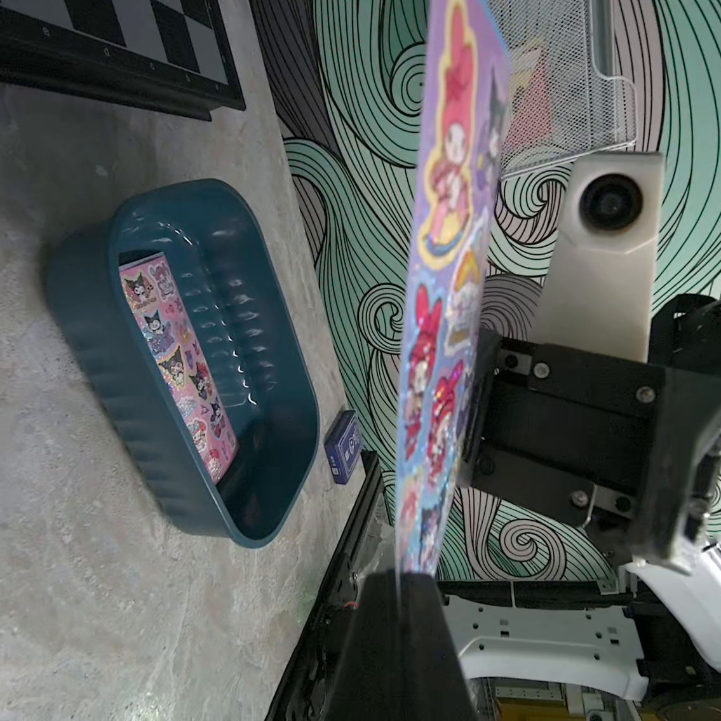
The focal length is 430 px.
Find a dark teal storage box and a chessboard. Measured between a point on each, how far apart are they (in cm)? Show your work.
Dark teal storage box: pixel (191, 222), depth ≈ 34.4 cm
Chessboard: pixel (106, 28), depth ≈ 26.7 cm
Offset in the image plane ≈ 9.3 cm
Depth offset = 34.4 - 26.7 = 7.7 cm
Distance = √(offset in the image plane² + depth offset²) = √(9.3² + 7.7²) = 12.1 cm
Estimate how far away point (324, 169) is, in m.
0.642
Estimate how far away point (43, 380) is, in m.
0.245
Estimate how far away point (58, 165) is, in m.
0.268
